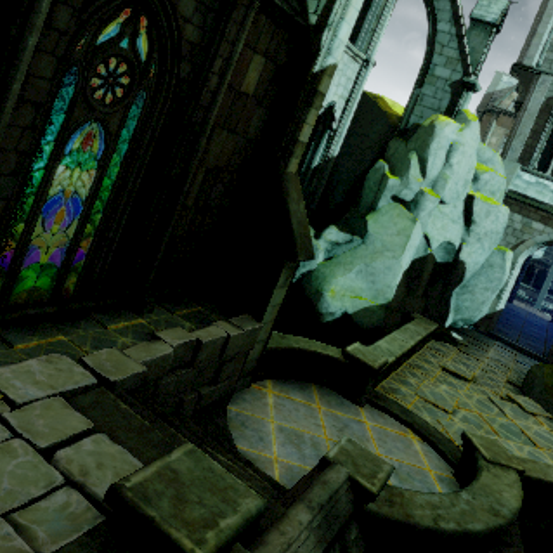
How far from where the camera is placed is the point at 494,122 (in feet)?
147

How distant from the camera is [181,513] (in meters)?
4.56

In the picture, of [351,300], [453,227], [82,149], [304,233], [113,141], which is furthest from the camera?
[453,227]

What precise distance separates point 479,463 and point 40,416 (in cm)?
808

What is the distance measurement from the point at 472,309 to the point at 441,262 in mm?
2567

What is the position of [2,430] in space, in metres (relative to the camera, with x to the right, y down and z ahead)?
(-2.68, 1.44, 6.07)

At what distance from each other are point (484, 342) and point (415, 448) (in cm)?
1231

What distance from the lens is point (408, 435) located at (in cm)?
1309

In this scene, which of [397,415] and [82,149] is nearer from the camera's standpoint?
[82,149]

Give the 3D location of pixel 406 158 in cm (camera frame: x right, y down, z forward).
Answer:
(481, -438, 1965)

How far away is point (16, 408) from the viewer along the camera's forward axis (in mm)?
6508

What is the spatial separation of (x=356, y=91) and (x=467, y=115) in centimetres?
474

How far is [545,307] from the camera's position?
150 ft

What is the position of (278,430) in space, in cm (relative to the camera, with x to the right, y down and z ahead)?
(8, 277, 1125)

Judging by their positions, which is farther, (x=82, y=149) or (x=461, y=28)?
(x=461, y=28)

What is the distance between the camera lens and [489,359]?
2142cm

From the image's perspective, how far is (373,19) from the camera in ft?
70.0

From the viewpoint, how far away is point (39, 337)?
789 cm

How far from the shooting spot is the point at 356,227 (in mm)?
20655

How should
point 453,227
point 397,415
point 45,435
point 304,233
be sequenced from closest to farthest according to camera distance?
point 45,435 → point 304,233 → point 397,415 → point 453,227

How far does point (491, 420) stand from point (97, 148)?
1235 centimetres

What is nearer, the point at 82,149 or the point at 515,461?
the point at 82,149

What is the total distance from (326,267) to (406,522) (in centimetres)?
1221
